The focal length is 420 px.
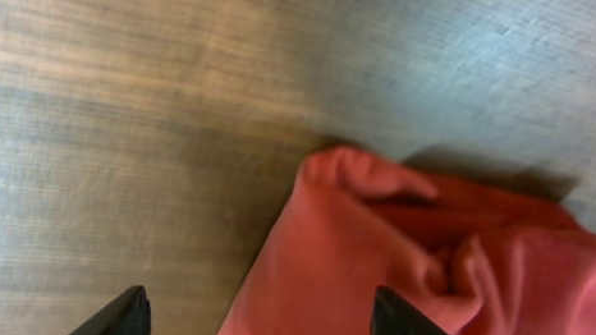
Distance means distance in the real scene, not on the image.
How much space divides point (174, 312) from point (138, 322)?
0.099m

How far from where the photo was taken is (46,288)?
151mm

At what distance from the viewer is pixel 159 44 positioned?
120 mm

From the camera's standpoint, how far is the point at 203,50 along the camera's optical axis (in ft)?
0.411

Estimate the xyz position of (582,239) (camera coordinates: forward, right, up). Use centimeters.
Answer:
(15.8, 10.2, -2.6)

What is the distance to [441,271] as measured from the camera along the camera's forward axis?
0.451 ft

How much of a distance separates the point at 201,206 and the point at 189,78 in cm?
5.0

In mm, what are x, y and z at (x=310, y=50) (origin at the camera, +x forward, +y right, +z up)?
(136, 4, 38)

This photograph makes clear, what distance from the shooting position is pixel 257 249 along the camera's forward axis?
172mm

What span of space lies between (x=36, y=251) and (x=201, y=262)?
2.40 inches

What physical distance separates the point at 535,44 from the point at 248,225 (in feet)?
0.422

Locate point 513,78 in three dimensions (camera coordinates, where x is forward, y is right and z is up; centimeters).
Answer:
(16.6, 8.3, 3.5)

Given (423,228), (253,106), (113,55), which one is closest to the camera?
(113,55)

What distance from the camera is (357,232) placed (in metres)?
0.133

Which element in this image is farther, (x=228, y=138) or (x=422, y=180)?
(x=422, y=180)

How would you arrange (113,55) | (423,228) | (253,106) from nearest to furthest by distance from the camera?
(113,55) → (253,106) → (423,228)

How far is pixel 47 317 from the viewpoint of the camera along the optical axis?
0.521 ft

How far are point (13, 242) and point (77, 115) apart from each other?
55mm

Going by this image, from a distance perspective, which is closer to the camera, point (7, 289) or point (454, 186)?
point (7, 289)

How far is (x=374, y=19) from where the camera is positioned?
0.137 m

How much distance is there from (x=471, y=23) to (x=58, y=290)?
7.17 inches

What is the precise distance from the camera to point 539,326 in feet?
0.484

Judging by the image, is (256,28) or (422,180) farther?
(422,180)
